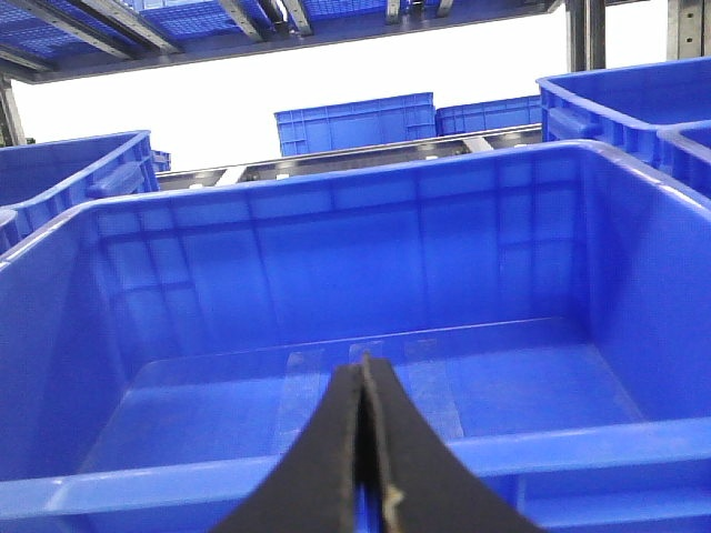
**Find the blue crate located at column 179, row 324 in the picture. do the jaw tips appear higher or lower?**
In the picture, the jaw tips appear lower than the blue crate located at column 179, row 324.

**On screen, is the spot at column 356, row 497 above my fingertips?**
No.

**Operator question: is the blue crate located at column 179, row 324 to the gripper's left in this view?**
Yes.

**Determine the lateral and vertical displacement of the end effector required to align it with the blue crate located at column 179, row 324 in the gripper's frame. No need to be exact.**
Move 0.16 m left and 0.16 m down.

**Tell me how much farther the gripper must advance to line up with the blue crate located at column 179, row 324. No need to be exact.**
Around 0.35 m to go.

